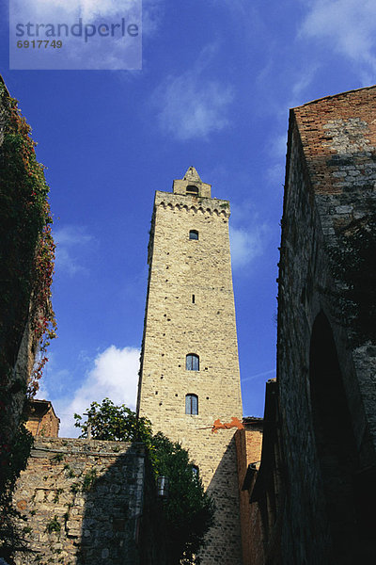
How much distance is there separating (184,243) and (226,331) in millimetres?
6766

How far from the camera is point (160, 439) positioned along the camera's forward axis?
19.0 m

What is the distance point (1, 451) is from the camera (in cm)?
633

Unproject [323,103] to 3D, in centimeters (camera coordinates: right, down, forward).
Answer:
(211, -278, 696)

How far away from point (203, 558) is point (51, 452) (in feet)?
42.7

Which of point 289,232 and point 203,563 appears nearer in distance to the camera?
point 289,232

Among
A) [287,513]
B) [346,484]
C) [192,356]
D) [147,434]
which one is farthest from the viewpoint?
[192,356]

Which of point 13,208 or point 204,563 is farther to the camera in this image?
point 204,563

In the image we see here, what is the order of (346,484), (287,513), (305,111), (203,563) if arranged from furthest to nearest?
(203,563) → (287,513) → (305,111) → (346,484)

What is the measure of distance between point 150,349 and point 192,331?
2705mm

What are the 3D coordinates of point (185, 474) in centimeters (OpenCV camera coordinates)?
(-9, 695, 1630)

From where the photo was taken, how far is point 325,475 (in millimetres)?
6031

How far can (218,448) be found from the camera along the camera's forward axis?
21406mm

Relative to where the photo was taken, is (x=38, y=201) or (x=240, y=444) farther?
(x=240, y=444)

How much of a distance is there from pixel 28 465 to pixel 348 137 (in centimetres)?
787

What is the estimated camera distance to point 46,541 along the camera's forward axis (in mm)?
7633

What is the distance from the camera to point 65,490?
823cm

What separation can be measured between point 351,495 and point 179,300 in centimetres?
2063

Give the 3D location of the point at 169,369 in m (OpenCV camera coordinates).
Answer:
(-0.96, 4.55, 23.48)

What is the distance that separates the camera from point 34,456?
28.1 feet

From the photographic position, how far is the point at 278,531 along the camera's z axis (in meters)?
10.5

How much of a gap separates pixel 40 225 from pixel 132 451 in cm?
470

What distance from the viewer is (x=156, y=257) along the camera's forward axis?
27688mm
